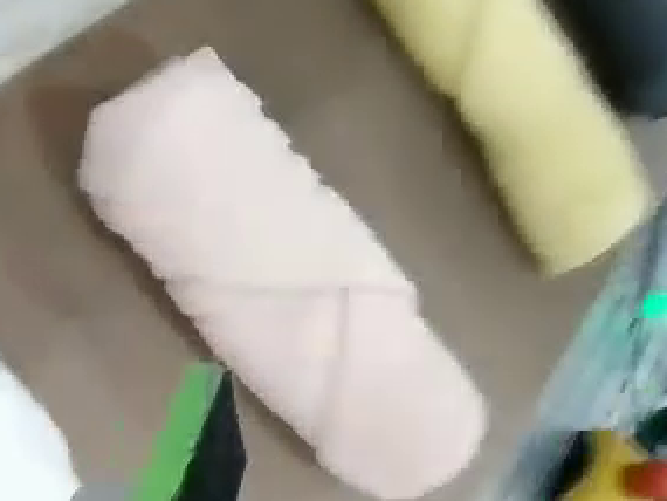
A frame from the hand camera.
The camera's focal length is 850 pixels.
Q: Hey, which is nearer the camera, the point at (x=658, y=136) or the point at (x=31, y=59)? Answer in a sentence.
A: That's the point at (x=31, y=59).
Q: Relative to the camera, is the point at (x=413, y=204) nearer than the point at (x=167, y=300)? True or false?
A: false
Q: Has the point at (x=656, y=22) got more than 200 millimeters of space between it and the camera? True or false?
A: true
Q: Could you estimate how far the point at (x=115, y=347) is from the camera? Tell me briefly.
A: Close to 351 millimeters.
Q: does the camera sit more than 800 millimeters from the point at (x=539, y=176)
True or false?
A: false
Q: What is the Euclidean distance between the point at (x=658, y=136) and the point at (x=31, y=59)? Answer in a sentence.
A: I get 485 millimeters.
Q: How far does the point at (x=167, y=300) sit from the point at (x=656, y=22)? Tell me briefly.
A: About 374 millimeters, straight-line.
